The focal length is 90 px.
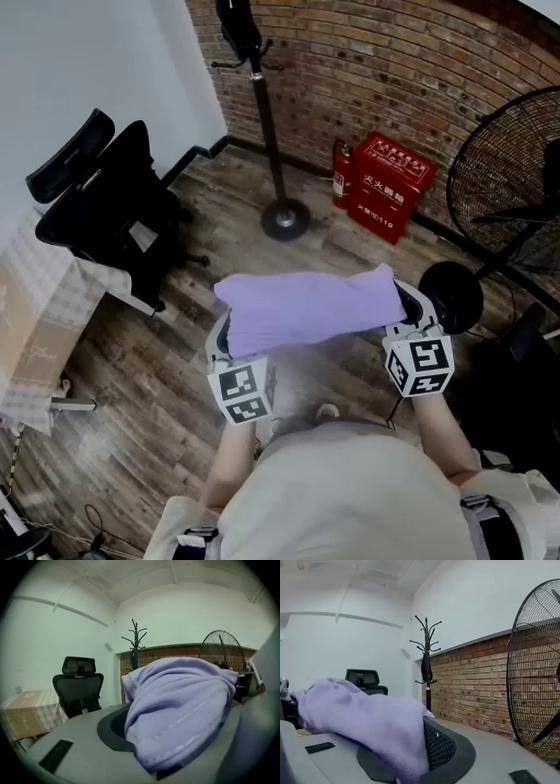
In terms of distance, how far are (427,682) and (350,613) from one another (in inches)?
67.04

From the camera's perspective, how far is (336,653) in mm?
1125

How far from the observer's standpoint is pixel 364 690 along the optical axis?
761mm

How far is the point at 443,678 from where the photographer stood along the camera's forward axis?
1279mm

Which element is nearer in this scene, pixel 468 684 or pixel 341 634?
pixel 468 684

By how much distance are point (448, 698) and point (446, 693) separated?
0.063 metres

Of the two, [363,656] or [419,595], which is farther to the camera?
[419,595]

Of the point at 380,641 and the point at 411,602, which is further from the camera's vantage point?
the point at 411,602

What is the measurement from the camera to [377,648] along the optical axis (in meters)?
1.496

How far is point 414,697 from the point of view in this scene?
1645 millimetres

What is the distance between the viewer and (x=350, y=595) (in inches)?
46.50

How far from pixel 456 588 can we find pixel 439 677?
1238 millimetres

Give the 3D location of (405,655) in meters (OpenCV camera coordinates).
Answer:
(-0.278, -0.315, 1.758)

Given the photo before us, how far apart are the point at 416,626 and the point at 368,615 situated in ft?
2.959

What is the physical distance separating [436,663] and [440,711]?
73.4 centimetres

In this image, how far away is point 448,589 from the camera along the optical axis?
101.8cm

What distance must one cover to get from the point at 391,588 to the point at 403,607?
58.3cm

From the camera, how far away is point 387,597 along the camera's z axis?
158.6cm

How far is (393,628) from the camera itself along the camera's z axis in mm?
1682

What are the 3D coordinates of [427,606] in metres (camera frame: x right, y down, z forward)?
(0.137, -1.129, 1.403)

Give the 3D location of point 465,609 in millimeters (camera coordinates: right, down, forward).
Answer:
(492, -675, 839)

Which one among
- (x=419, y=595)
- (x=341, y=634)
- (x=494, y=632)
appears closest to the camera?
(x=494, y=632)

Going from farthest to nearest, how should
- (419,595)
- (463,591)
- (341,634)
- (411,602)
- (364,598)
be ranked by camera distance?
(411,602), (419,595), (364,598), (341,634), (463,591)
